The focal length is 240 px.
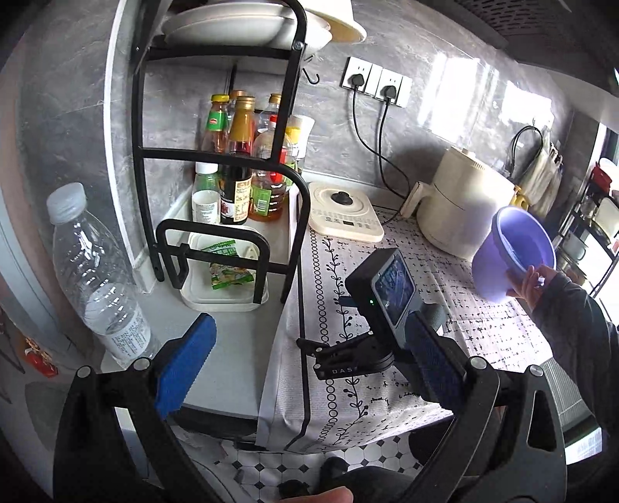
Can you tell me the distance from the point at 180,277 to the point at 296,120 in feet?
1.351

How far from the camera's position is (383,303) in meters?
0.208

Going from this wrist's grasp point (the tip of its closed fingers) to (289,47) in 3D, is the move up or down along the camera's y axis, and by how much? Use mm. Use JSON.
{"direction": "up", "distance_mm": 219}

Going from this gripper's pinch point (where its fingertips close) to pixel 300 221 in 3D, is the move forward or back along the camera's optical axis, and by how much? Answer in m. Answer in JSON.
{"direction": "forward", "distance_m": 0.126}

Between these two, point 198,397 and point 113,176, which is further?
point 198,397

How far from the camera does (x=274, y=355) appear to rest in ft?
0.850

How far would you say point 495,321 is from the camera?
39.8cm

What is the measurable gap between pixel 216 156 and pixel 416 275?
0.434m

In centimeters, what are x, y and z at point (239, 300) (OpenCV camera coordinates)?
(-9.5, 7.1, 31.0)

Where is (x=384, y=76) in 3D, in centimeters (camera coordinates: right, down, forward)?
(19.2, -43.4, 46.4)

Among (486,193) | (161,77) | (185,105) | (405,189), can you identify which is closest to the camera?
(161,77)

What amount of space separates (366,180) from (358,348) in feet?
1.782

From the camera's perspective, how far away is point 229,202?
42.7 cm

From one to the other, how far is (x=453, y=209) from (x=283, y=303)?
17.90 inches

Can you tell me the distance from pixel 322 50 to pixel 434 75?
1.015 ft

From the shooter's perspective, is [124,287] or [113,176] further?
[113,176]

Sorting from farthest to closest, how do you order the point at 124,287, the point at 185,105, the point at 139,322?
the point at 185,105 → the point at 139,322 → the point at 124,287

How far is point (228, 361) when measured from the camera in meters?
0.254

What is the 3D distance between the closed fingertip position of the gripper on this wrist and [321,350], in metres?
0.145

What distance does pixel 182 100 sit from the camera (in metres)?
0.292

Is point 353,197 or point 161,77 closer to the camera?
point 161,77

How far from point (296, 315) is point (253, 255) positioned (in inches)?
4.84

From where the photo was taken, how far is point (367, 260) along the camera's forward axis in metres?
0.244

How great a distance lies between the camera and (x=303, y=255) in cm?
44.2

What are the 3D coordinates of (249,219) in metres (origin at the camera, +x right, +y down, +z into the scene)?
(-0.125, -0.060, 0.490)

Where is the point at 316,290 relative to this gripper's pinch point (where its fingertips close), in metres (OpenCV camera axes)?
(0.012, 0.033, 0.249)

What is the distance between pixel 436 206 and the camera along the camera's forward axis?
0.546 meters
